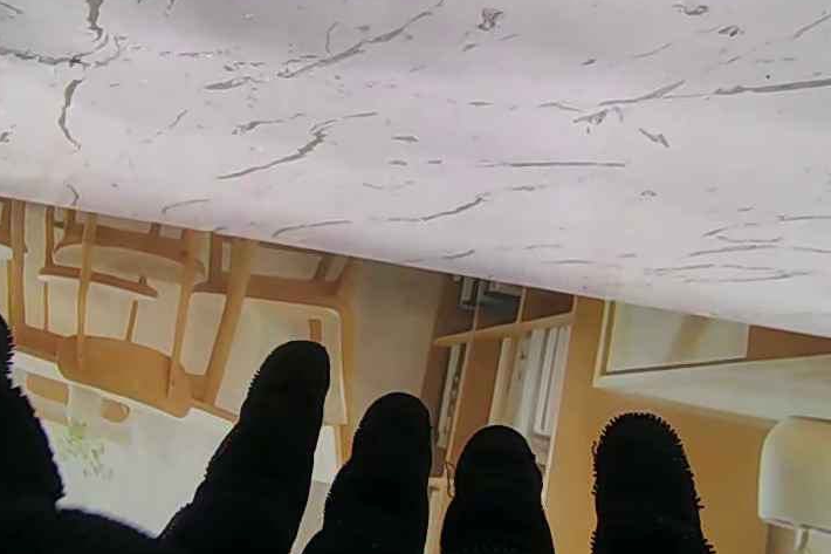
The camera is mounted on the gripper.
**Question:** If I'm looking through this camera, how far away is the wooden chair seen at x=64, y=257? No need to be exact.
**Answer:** Approximately 69 centimetres

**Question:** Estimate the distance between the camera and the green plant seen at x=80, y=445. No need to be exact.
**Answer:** Approximately 68 centimetres

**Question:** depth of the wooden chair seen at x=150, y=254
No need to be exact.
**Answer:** Approximately 64 centimetres

